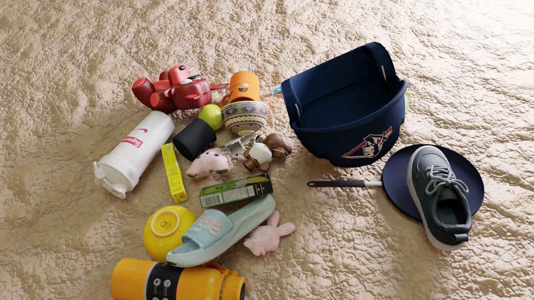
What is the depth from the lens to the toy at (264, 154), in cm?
87.3
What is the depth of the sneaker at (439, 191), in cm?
72.6
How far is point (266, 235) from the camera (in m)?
0.728
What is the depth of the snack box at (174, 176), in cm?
87.3
